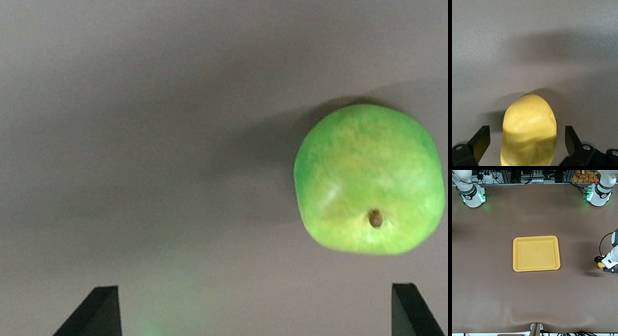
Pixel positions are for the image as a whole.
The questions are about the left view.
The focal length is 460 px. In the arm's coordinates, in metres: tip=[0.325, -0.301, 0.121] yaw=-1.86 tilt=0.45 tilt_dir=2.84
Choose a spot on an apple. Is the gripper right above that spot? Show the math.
Apple: pixel (369, 179)
Going straight down, the gripper lands at: (265, 109)
Gap right in the picture ≈ 0.051 m
Gap up in the picture ≈ 0.000 m
Picture right, in the arm's axes = (cos(yaw), sin(yaw)) = (cos(-1.86), sin(-1.86)) = (-0.285, -0.958)
Picture up, in the arm's axes = (-sin(yaw), cos(yaw)) = (0.958, -0.285)
Move = gap right × picture right + gap up × picture up = 0.051 × (-0.285, -0.958) + 0.000 × (0.958, -0.285) = (-0.015, -0.049) m
Target = tip + move = (0.325, -0.301) + (-0.015, -0.049) = (0.310, -0.350) m
Distance to move = √((-0.015)² + (-0.049)²) = 0.051 m
Lined up (within 0.02 m)? 0.051 ≥ 0.02, so no
